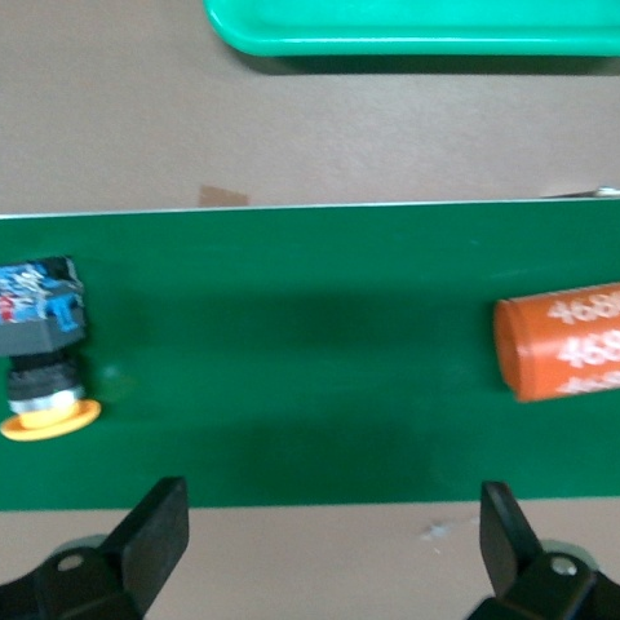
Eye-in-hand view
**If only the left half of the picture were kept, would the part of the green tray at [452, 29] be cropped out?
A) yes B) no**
A) yes

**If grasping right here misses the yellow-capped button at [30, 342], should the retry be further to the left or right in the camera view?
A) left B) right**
A) left

